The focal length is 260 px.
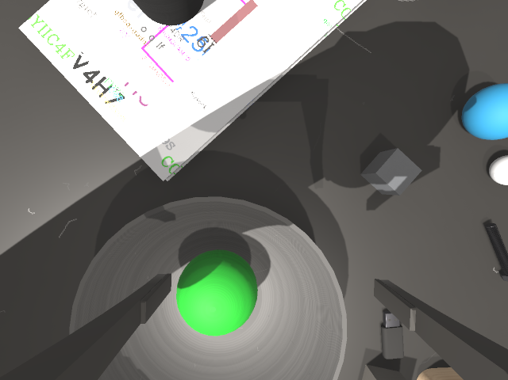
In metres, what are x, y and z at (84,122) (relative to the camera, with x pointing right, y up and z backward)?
(-0.138, 0.055, -0.212)

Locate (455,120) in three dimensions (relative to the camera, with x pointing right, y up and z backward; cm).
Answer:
(17.5, 6.0, -22.6)

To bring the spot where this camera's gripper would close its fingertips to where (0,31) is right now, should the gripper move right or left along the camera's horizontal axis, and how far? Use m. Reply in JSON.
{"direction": "left", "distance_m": 0.212}

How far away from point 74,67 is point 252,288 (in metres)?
0.211

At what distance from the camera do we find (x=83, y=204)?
0.214 meters

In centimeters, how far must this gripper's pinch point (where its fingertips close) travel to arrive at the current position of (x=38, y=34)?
24.8

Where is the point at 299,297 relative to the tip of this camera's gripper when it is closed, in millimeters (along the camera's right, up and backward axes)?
(26, -35, -68)

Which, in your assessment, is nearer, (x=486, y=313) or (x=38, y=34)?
(x=38, y=34)

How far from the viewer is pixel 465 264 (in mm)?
229

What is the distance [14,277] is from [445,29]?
417mm

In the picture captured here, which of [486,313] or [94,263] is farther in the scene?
[486,313]

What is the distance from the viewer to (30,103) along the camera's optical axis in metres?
0.210

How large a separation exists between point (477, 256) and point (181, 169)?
26.9 centimetres

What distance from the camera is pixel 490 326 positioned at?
0.760 ft

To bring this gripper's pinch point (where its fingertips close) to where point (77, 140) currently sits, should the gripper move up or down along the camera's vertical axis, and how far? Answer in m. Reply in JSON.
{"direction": "up", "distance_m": 0.089}

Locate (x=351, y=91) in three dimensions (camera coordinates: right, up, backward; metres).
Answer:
(0.083, 0.084, -0.222)

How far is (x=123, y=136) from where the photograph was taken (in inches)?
7.94

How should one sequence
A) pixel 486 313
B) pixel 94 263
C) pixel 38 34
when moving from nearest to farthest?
pixel 94 263
pixel 38 34
pixel 486 313

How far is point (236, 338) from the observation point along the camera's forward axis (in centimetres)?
21.7

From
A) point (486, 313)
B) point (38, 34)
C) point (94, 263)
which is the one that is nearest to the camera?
point (94, 263)

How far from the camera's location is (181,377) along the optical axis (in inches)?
7.93

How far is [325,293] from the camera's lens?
0.591 ft

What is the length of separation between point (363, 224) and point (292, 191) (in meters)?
0.068

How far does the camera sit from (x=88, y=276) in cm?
15.9

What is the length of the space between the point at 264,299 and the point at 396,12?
10.56 inches

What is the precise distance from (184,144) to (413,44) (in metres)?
0.212

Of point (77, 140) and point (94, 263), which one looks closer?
point (94, 263)
